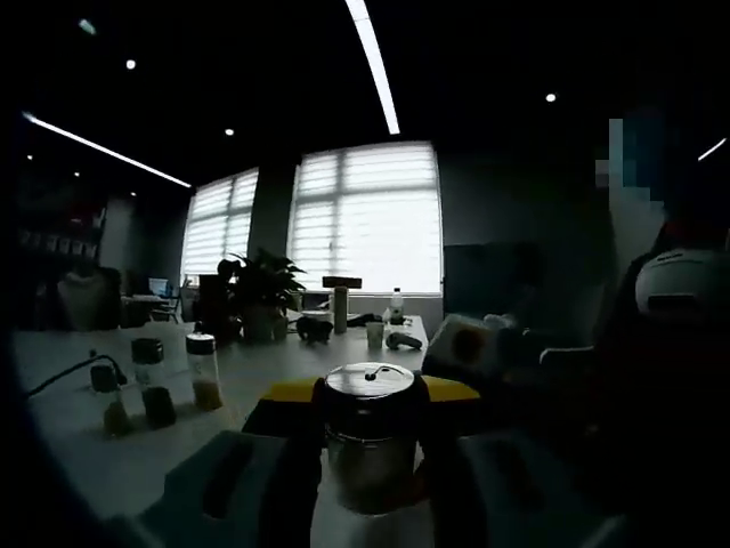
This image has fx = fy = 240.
Looking at this photo, what's the depth of pixel (294,242)?
[A] 11.38 metres
[B] 2.69 metres
[C] 5.53 metres

B

What distance separates pixel (411,352) from the camera?
[A] 0.76 metres
[B] 1.33 metres

A

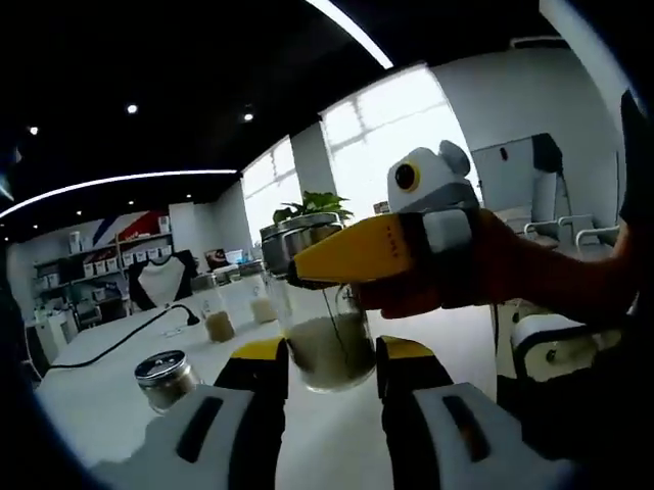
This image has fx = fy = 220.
Looking at this photo, what's the depth of pixel (366,102)?
[A] 2.30 metres
[B] 1.24 metres

A

What distance separates pixel (370,208) from the camera?
[A] 1.31 metres
[B] 2.57 metres
[C] 5.03 metres
[D] 9.85 metres

B

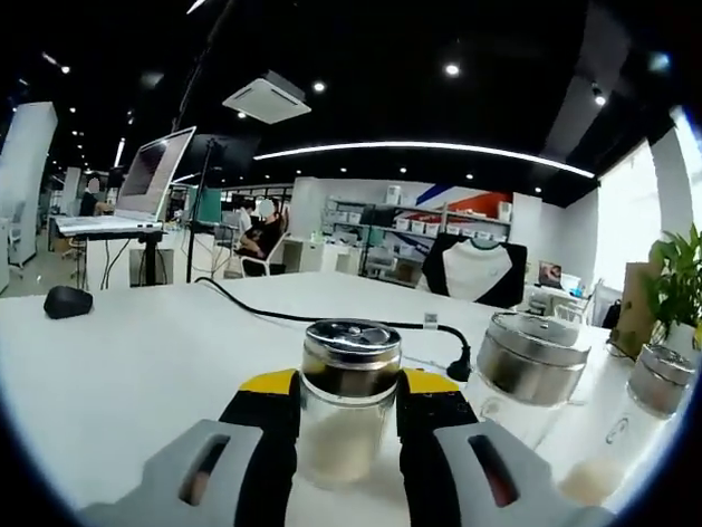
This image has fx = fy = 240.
Looking at this photo, what's the depth of pixel (204,411)?
[A] 0.13 metres
[B] 0.06 metres
[C] 0.03 metres

A

What distance separates pixel (406,321) from the camera?
[A] 0.46 metres
[B] 2.05 metres
[C] 0.97 metres
[D] 0.22 metres

A

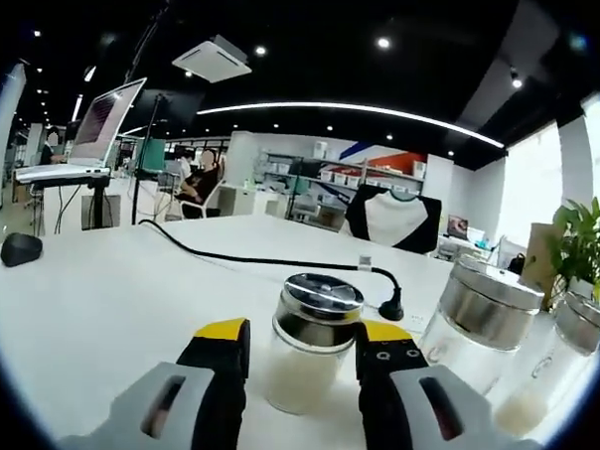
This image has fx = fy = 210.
Looking at this photo, what's the depth of pixel (432,341)?
[A] 0.07 metres
[B] 0.02 metres
[C] 0.04 metres
[D] 0.01 metres

A

What distance separates pixel (293,200) from the camera?
[A] 3.65 metres
[B] 5.99 metres

A

